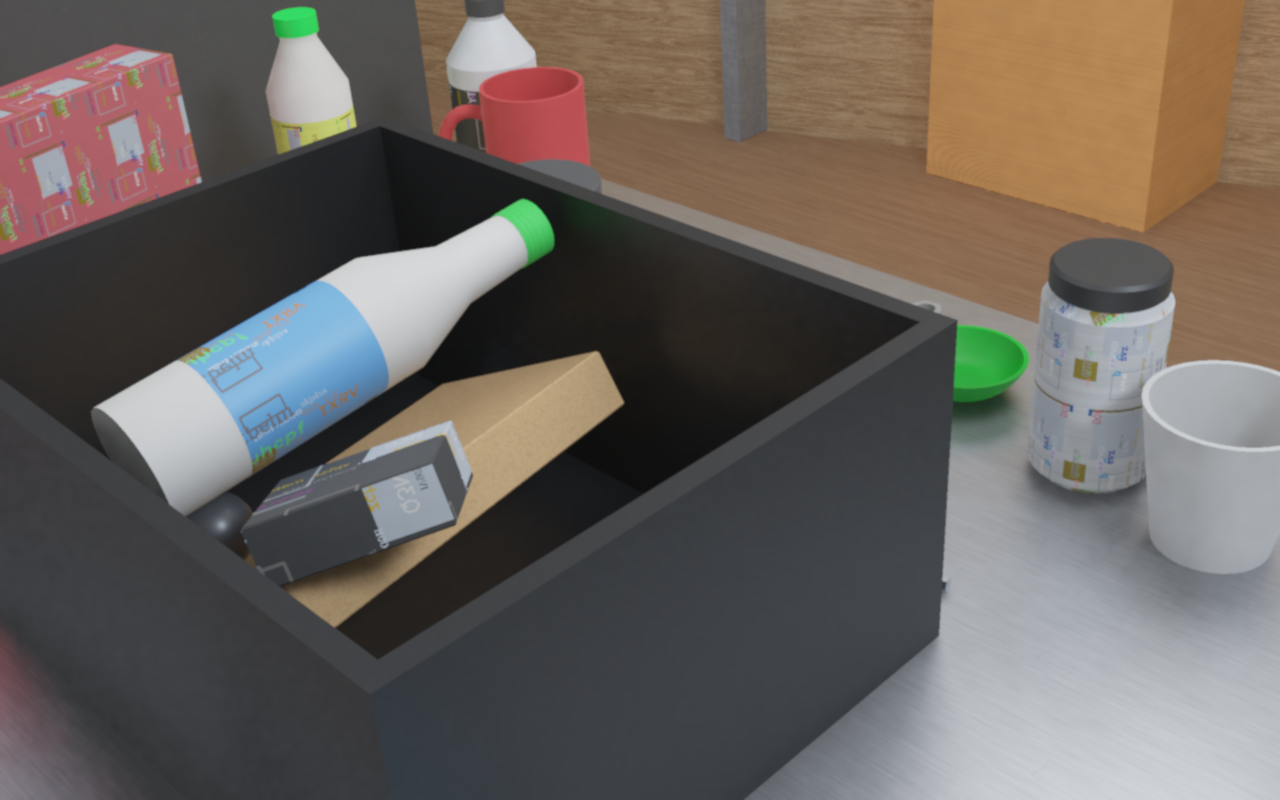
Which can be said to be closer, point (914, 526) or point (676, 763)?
point (676, 763)

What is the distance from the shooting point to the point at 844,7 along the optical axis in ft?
10.866

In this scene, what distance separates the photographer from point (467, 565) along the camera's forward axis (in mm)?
766

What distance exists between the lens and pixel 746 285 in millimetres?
682

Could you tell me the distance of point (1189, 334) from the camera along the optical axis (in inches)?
102.29

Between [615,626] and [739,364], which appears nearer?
[615,626]

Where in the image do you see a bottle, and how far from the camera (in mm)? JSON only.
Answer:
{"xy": [306, 361], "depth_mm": 649}

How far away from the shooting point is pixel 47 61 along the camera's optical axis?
1.082 meters

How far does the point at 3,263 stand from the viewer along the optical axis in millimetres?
720

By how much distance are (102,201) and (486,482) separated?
0.407 meters

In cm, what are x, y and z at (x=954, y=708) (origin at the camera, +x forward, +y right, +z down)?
(66.0, 14.0, 13.8)

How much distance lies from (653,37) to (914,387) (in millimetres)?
3077

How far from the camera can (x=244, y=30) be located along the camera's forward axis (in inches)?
46.85

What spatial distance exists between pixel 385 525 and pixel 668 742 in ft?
0.465

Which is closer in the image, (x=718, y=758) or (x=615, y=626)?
(x=615, y=626)

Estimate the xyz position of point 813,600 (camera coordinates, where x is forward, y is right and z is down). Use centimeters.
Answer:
(60.7, 7.1, 8.2)

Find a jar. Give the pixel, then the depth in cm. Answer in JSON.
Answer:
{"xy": [1098, 361], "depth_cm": 74.5}

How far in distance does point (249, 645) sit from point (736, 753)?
210 millimetres

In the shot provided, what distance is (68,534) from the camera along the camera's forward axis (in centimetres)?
60.3
